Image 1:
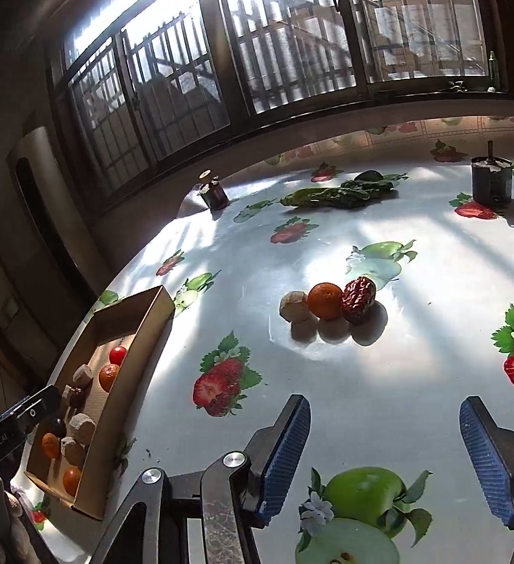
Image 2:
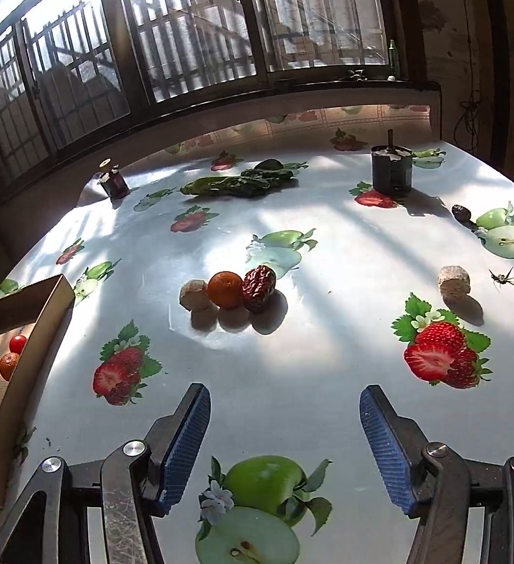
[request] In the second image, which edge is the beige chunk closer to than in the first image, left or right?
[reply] Left
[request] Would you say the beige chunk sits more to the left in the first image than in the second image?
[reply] No
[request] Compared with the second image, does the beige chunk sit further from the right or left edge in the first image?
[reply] Left
